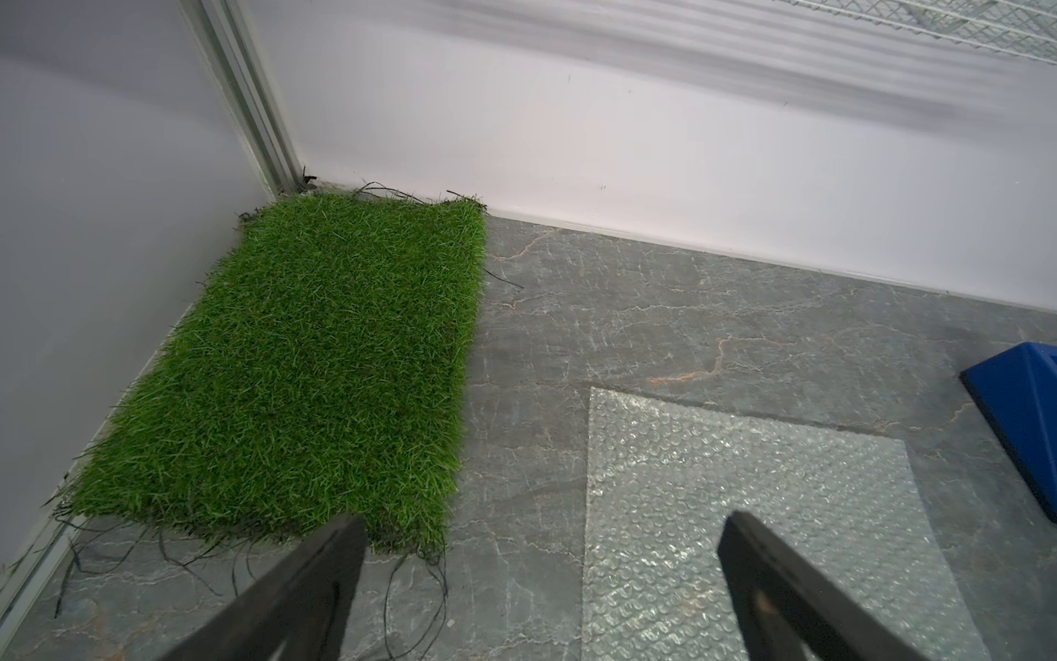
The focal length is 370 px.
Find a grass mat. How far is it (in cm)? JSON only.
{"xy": [297, 354], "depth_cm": 30.2}
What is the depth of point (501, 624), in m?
0.24
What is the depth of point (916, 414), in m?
0.39
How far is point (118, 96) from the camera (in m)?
0.28
